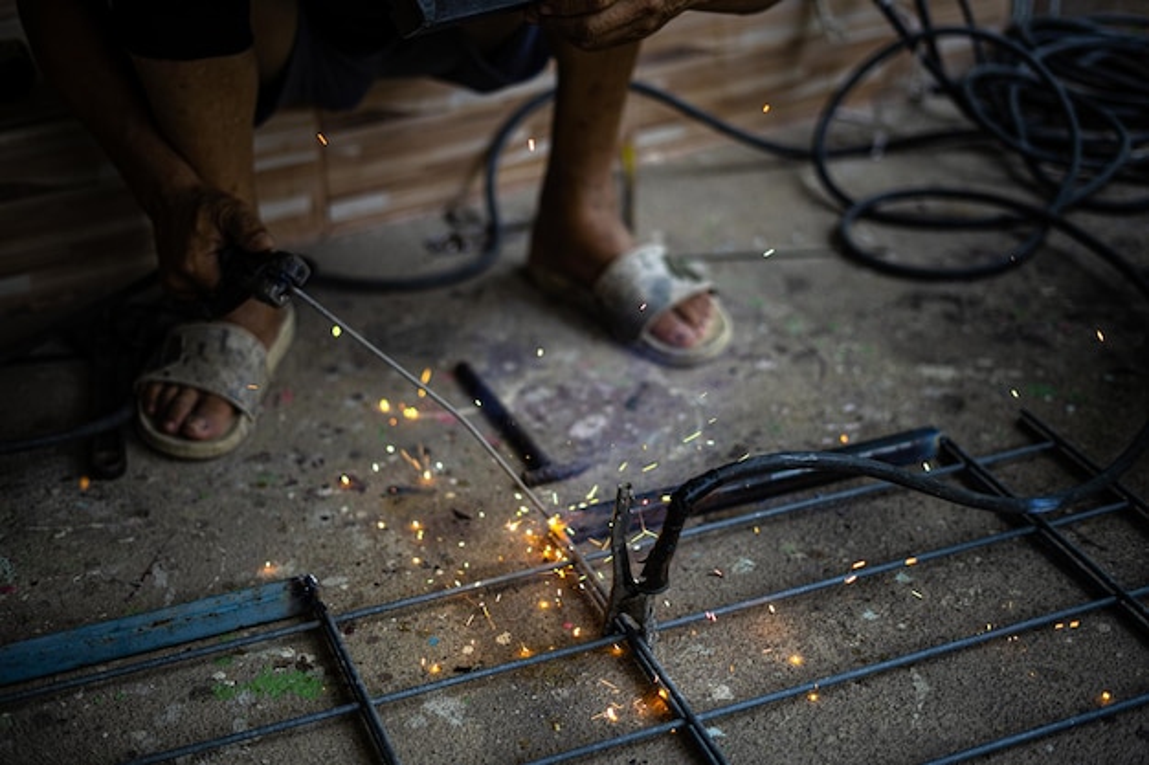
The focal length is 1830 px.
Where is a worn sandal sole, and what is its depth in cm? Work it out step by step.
Pixel: (643, 292)
Opposite edges: (529, 265), (731, 338)
Apparent size = √((731 − 529)² + (338 − 265)²) = 215 px
True size ≈ 25.0 cm
Distance = focal length × true size / apparent size = 1830 × 25.0 / 215 = 212.8 cm
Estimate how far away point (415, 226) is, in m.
2.375
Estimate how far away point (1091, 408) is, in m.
2.049
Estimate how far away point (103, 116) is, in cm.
193.0
